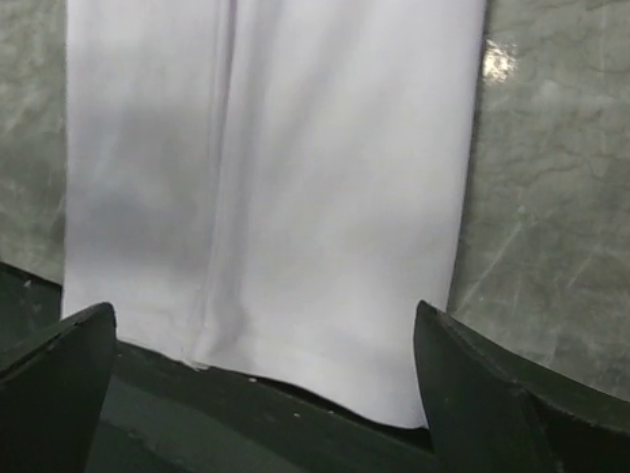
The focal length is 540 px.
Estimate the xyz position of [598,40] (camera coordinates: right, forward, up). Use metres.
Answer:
(0.089, 0.176, 0.062)

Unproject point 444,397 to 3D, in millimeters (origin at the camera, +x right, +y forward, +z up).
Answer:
(29, 120, -36)

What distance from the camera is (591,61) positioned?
0.177 metres

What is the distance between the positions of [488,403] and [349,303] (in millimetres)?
132

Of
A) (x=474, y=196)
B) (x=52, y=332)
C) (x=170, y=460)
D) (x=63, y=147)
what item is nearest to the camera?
(x=52, y=332)

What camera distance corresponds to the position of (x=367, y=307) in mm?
222

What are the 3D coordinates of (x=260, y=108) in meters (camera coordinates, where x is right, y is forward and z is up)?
(-0.025, 0.240, 0.057)

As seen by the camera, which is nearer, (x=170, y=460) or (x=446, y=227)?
(x=446, y=227)

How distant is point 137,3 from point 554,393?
0.875ft

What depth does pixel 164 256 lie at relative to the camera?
276mm

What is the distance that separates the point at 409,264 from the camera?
0.212 metres

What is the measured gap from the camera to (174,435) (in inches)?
10.96

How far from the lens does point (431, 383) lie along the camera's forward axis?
5.17 inches

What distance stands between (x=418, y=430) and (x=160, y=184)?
171 millimetres

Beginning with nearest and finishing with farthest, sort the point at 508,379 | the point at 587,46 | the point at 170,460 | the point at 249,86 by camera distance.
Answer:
1. the point at 508,379
2. the point at 587,46
3. the point at 249,86
4. the point at 170,460

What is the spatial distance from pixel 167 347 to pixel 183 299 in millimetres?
27

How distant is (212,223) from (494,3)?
0.151 meters

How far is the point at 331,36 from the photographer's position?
0.721 feet

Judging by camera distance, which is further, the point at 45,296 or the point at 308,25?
the point at 45,296

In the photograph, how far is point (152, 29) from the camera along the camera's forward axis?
0.267 metres

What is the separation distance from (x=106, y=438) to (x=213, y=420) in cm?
8.7

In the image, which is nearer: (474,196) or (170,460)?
(474,196)

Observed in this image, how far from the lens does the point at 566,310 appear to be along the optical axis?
186 millimetres
